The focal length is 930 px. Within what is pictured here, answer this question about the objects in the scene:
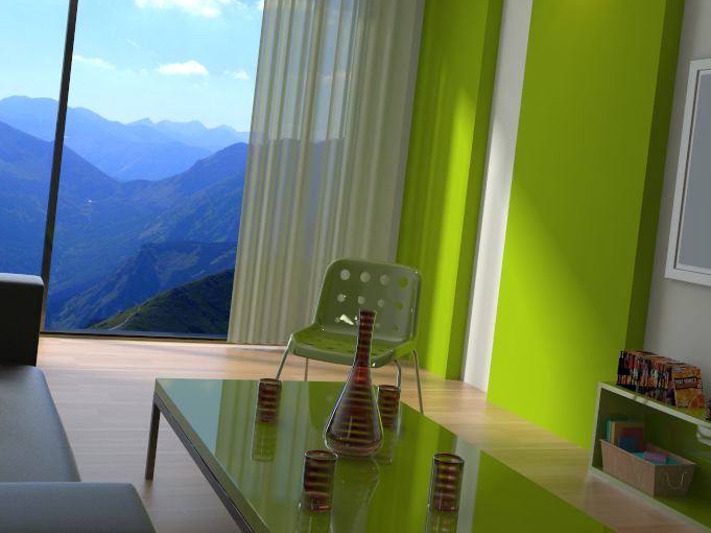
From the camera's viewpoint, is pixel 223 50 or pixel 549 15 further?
pixel 223 50

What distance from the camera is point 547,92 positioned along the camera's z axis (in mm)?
4731

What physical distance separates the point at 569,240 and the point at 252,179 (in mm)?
2175

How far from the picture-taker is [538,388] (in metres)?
4.65

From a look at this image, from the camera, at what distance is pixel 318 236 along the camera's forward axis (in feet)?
19.7

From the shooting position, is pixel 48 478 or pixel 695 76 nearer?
pixel 48 478

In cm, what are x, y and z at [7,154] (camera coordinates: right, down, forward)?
(-413, -134, 1113)

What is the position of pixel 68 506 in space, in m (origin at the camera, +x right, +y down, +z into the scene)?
(-0.37, 0.31, 1.22)

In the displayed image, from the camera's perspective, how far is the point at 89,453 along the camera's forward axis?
11.4 ft

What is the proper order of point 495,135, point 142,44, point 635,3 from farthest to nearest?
point 142,44 > point 495,135 > point 635,3

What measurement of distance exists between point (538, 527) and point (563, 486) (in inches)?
62.7

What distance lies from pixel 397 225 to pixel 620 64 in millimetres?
2414

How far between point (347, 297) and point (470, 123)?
70.2 inches

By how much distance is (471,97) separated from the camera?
216 inches

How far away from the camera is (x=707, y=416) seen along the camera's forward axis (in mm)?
3424

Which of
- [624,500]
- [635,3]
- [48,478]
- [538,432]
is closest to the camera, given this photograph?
[48,478]

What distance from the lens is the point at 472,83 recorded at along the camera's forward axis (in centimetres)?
549

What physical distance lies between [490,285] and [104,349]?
2.23 meters

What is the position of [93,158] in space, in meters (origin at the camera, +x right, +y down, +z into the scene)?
(-3.23, -1.34, 11.49)

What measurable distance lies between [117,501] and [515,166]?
13.1 feet

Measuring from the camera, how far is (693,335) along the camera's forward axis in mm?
3799

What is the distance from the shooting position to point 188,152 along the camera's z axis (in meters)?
11.7

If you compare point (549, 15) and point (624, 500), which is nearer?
point (624, 500)
